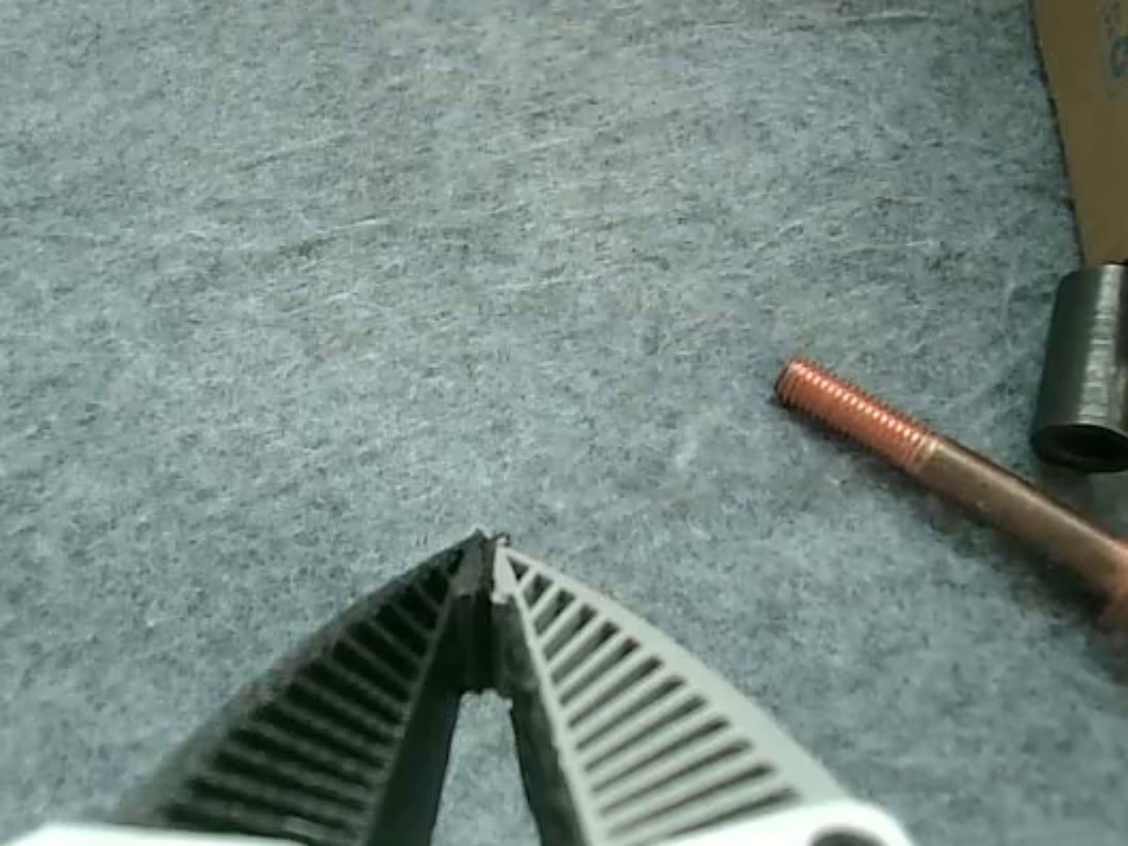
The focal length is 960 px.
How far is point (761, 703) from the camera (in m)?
0.159
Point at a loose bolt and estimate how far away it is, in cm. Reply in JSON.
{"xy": [977, 488], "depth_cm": 16.4}
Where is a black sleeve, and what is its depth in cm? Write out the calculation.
Position in the image: (1099, 366)
Edges: (1083, 471), (1121, 263)
Apparent size = sqrt((1121 - 1083)^2 + (471 - 263)^2) = 211 px
Physical size ≈ 3.8 cm
Distance from the camera = focal length * physical size / apparent size = 960 * 3.8 / 211 = 17.3 cm
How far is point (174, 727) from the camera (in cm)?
16.2
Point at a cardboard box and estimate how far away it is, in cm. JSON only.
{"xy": [1124, 71], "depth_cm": 17.7}
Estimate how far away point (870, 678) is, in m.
0.160
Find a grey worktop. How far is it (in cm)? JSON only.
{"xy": [291, 218], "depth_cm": 20.5}
